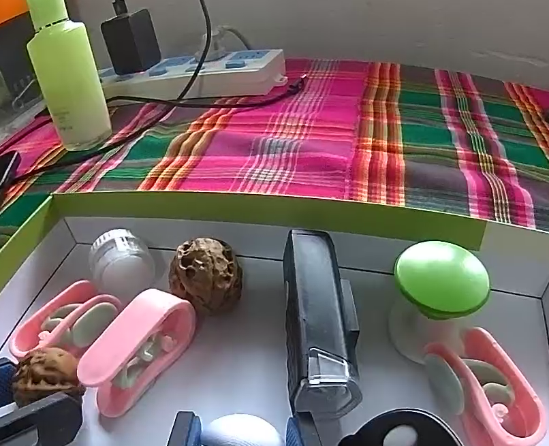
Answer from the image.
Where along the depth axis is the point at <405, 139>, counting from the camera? 28.0 cm
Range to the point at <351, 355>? 12.1 cm
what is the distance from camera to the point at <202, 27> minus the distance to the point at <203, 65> 14.8 cm
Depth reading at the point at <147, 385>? 13.6 cm
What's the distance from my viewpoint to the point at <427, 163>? 24.9 cm
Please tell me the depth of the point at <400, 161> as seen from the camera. 24.9 cm
